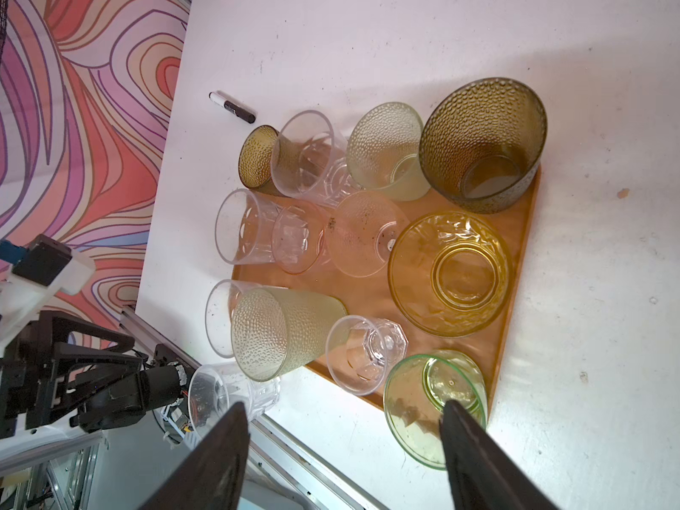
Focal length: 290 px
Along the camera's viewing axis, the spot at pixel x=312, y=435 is 0.359 m out.
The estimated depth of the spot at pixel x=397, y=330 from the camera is 0.305 m.
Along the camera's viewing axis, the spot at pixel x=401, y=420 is 0.228 m out.
